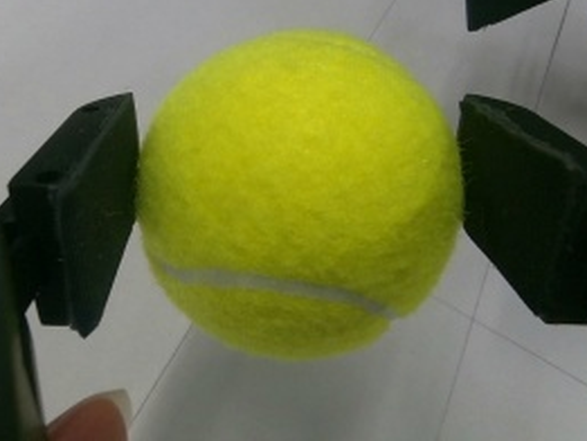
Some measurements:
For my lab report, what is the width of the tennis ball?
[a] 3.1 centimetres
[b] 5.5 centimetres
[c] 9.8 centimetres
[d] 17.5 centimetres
[b]
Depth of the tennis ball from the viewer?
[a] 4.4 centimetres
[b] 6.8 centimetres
[b]
